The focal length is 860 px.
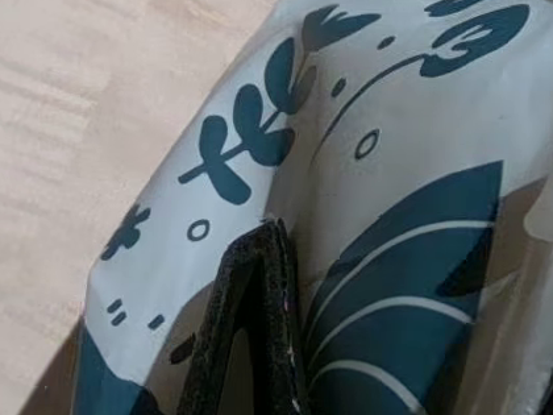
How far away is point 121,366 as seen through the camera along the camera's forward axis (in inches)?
5.07

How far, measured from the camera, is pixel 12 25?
0.899 feet

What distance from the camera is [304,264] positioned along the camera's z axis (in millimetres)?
105

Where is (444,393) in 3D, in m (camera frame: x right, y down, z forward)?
(0.016, 0.018, 0.083)

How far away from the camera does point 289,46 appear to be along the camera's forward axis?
0.489 ft

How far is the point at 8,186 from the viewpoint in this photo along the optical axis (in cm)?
24.7

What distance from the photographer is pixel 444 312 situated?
3.40 inches

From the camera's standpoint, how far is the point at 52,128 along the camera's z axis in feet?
0.861

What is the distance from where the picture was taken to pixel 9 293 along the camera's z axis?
0.232 meters

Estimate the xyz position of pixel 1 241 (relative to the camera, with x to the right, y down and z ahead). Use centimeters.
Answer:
(-7.8, 1.0, 23.8)

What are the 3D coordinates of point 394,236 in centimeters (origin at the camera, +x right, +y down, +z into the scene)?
(1.3, 0.3, 9.4)

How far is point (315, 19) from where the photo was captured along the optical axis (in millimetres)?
145

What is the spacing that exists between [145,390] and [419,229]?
53 mm
